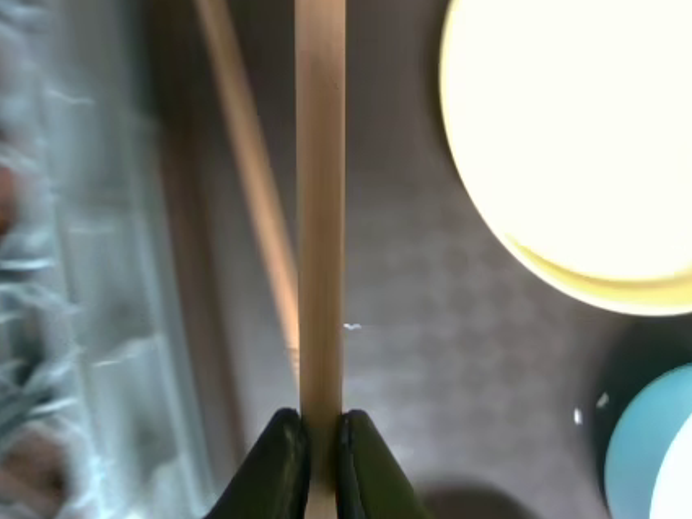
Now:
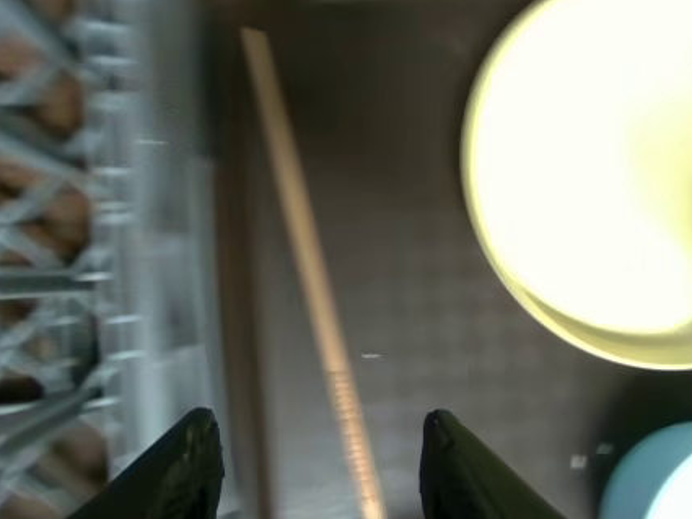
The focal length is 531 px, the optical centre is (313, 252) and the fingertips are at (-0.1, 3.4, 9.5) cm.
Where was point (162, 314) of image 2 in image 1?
[106, 304]
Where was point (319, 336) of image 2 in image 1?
[277, 290]
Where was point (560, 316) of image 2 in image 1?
[554, 267]
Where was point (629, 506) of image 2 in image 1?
[637, 458]
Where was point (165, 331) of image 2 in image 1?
[112, 323]
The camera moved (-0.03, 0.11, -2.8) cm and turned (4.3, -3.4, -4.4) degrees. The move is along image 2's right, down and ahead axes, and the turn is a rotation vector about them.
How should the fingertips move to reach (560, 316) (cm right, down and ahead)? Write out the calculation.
In image 1: (554, 267)
Lens distortion: small
Corrected for the turn = (554, 267) rotated by (-4.3, 3.4, 4.4) degrees = (591, 328)
Disparity in x = 591 − 560 = 31 px
Pixels from centre = 591 − 313 = 278 px
Depth = (focal length × move right − pixels from centre × move ahead) ÷ disparity = (531 × (-0.03) − 278 × (-2.8)) ÷ 31 = (-15.93 − (-778.4)) ÷ 31 = 762.47 ÷ 31 = 24.6 cm
Right of the camera = (x − centre x) × depth ÷ focal length = (560 − 313) × 24.6 ÷ 531 = 11.4 cm
Down from the camera = (y − centre y) × depth ÷ focal length = (316 − 252) × 24.6 ÷ 531 = 3.0 cm
From the fingertips = (right, down, depth) − fingertips = (11.4, 3.0, 24.6) − (-0.1, 3.4, 9.5) = (11.5, -0.4, 15.1) cm
Between the fingers? no
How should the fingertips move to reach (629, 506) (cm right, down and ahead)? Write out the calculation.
In image 1: (637, 458)
Lens distortion: small
Corrected for the turn = (637, 458) rotated by (-4.3, 3.4, 4.4) degrees = (675, 542)
Disparity in x = 675 − 629 = 46 px
Pixels from centre = 675 − 313 = 362 px
Depth = (focal length × move right − pixels from centre × move ahead) ÷ disparity = (531 × (-0.03) − 362 × (-2.8)) ÷ 46 = (-15.93 − (-1013.6)) ÷ 46 = 997.67 ÷ 46 = 21.7 cm
Right of the camera ≈ 13.1 cm
Down from the camera ≈ 10.5 cm
From the fingertips = (right, down, depth) − fingertips = (13.1, 10.5, 21.7) − (-0.1, 3.4, 9.5) = (13.2, 7.1, 12.2) cm
Between the fingers? no
